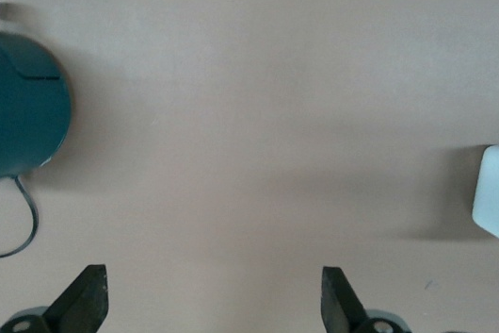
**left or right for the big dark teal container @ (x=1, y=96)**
Left.

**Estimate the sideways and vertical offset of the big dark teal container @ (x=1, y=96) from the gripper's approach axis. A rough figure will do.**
11 inches left and 4 inches up.

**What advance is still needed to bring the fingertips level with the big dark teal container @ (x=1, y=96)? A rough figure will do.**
11 inches.

